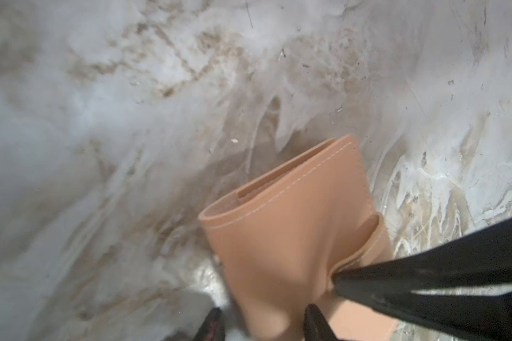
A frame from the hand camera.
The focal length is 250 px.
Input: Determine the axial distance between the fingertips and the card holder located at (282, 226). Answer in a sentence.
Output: Ignoring sideways offset, the card holder located at (282, 226) is ahead of the fingertips along the tool axis by 1.1 cm.
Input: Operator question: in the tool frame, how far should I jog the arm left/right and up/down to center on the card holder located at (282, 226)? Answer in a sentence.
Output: The sideways and vertical offset from the gripper's axis to the card holder located at (282, 226) is 0.8 cm to the right and 3.5 cm up.
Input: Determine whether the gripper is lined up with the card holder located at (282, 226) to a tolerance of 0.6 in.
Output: nope
